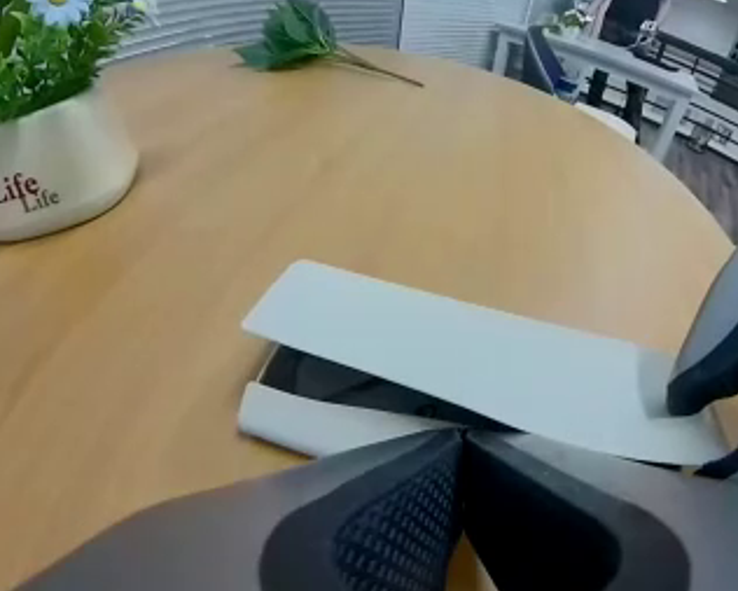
Please report the distance between the lens and point x=680, y=304.
17.6 cm
Say how much deeper point x=500, y=1 sits than point x=573, y=407.
123.8 cm
Compare the depth of point x=176, y=181 and point x=725, y=106. Which is farther?
point x=725, y=106
I need to know if point x=538, y=29 is closer than 200 cm to the camera. Return a boolean.
true
Give me the range from the camera to point x=412, y=475.
8.3 cm
